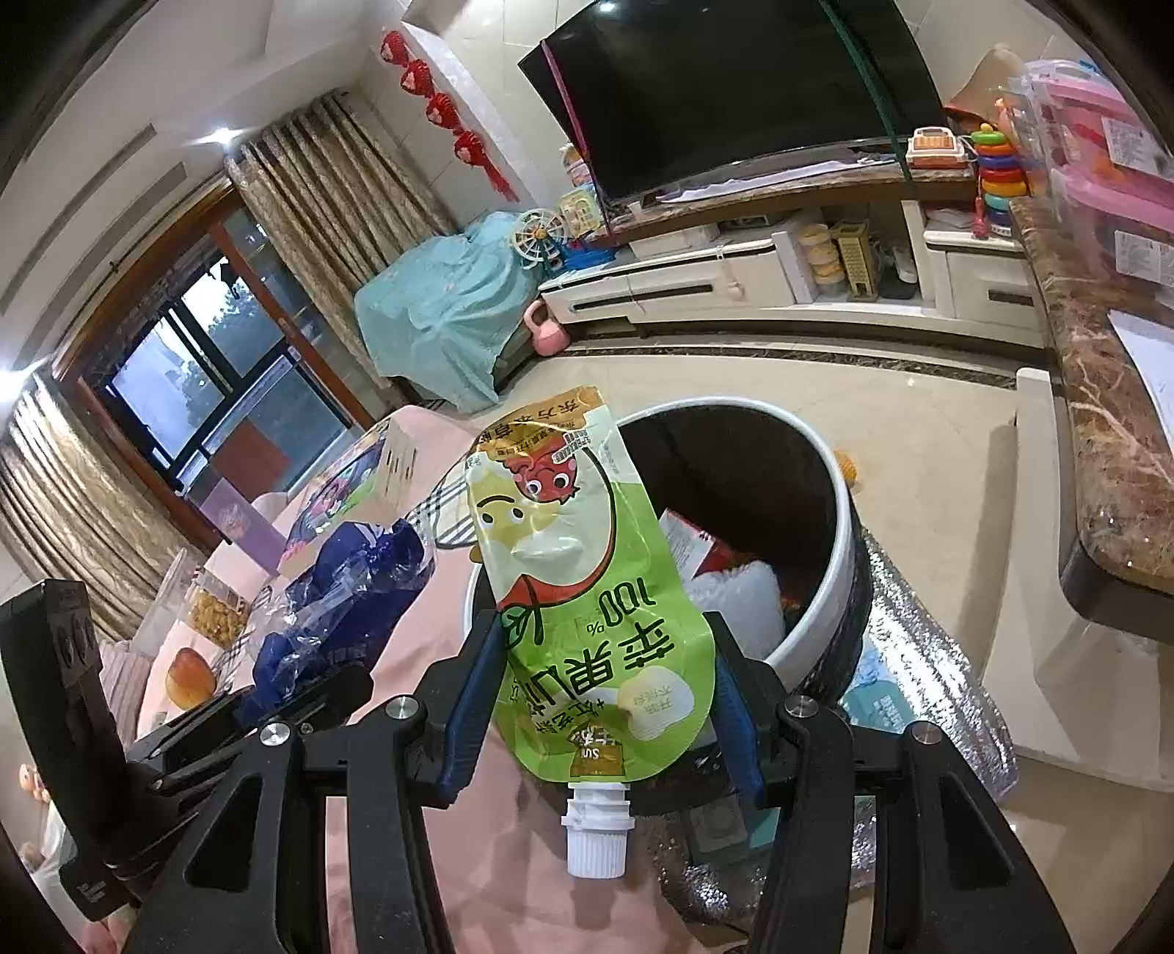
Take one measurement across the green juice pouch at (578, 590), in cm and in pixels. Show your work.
Real size ≈ 4.9 cm
Endpoints: (496, 601), (680, 578)
Size in pixels = √((680 - 496)² + (601 - 578)²) = 185 px
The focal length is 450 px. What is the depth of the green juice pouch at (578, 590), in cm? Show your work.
Distance from the camera = focal length × real size / size in pixels = 450 × 4.9 / 185 = 11.9 cm
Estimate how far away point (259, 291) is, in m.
1.939
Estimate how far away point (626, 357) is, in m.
1.630
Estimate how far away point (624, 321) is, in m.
1.667
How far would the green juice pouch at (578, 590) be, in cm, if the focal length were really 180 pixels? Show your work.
Distance from the camera = focal length × real size / size in pixels = 180 × 4.9 / 185 = 4.8 cm
